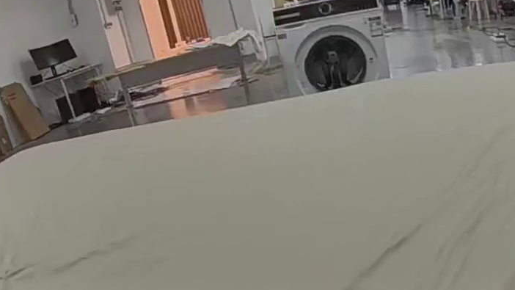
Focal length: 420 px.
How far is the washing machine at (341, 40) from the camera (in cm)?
235.4
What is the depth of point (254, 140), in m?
0.925
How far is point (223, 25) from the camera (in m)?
7.050
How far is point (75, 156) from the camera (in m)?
1.180
